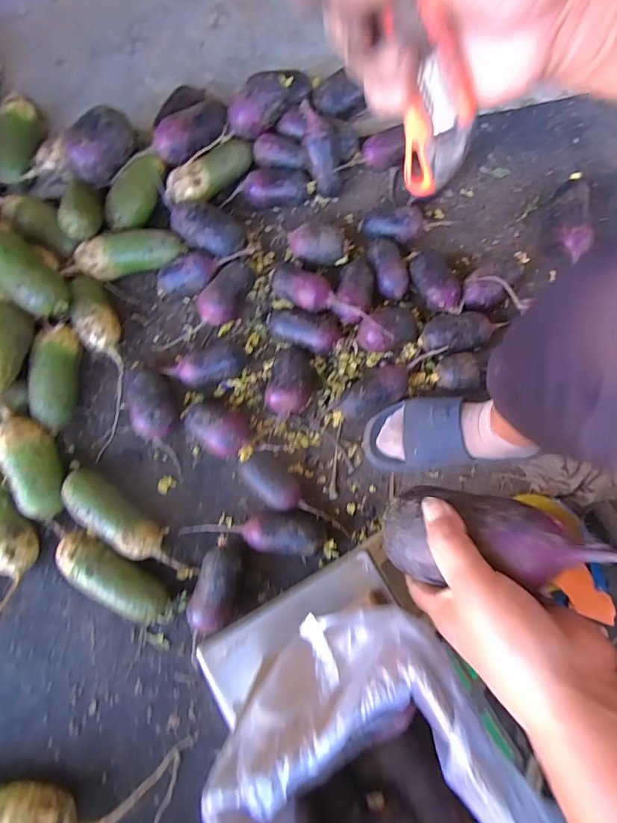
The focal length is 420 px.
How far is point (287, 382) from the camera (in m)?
0.626
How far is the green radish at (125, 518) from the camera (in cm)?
61.3
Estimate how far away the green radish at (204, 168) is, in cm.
73.2
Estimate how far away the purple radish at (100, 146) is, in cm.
69.3
